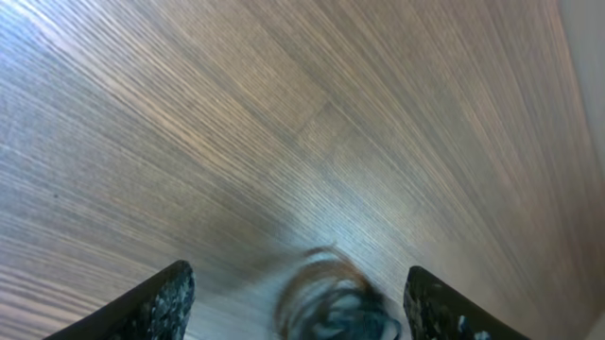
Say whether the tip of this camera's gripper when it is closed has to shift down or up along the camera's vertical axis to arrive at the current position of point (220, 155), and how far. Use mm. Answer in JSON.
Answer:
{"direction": "up", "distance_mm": 45}

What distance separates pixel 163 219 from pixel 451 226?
1.053ft

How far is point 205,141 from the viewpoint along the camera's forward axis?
21.6 centimetres

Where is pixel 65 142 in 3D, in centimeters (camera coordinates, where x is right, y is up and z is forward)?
(-14.1, 1.7, 18.0)

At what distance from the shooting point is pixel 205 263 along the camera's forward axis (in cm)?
24.0

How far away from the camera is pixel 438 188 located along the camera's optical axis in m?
0.342

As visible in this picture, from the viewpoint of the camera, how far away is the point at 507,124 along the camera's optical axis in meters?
0.368

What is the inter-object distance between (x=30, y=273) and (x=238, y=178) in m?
0.141

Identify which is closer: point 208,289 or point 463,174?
point 208,289

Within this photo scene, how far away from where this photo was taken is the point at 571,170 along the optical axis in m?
0.474

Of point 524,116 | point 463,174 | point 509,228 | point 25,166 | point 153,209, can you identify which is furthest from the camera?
point 509,228

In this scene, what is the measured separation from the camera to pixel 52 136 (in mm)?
176

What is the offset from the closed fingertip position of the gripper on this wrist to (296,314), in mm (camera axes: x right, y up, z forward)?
(-6, -105, 201)

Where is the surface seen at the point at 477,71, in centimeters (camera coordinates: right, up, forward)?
(18.5, 10.6, 32.2)

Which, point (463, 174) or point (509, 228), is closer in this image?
point (463, 174)

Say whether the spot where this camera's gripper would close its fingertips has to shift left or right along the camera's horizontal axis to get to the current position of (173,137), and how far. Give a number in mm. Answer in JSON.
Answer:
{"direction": "left", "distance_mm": 86}

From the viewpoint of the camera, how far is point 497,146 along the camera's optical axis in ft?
1.222

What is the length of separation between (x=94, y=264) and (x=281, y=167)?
14.6cm

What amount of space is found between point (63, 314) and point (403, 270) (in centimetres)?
31.4

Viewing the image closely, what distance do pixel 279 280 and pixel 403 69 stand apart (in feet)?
0.726

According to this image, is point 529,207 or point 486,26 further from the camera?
point 529,207

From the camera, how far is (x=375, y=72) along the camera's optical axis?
0.265 m

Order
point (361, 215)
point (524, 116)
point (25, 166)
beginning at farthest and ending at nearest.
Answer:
point (524, 116)
point (361, 215)
point (25, 166)

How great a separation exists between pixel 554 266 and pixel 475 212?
304mm

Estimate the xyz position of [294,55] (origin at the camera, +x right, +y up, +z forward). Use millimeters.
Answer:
(-7, 86, 228)

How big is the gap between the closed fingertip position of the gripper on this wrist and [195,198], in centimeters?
15.0

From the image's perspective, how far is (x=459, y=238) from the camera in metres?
0.386
